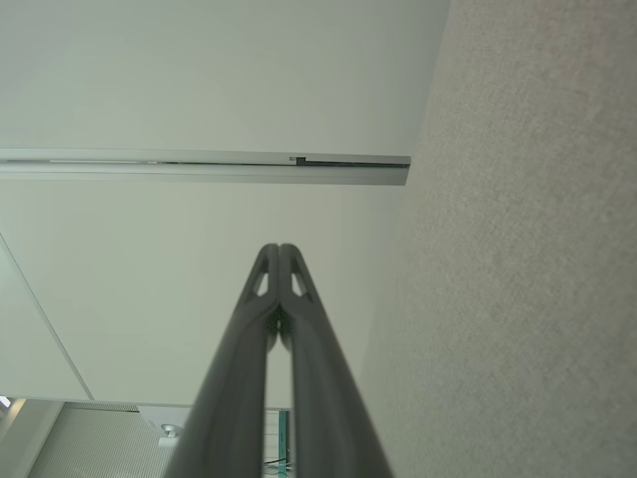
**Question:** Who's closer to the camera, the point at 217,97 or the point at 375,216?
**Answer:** The point at 217,97

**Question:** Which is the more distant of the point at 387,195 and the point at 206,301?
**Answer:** The point at 206,301

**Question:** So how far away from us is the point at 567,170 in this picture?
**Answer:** 6.6 in

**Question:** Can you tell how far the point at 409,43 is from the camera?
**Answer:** 23.2 in

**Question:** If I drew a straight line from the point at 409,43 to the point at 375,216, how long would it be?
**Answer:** 14.0 in

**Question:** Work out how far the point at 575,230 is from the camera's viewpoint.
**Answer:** 6.4 in

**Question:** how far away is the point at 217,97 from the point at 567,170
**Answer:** 23.3 in

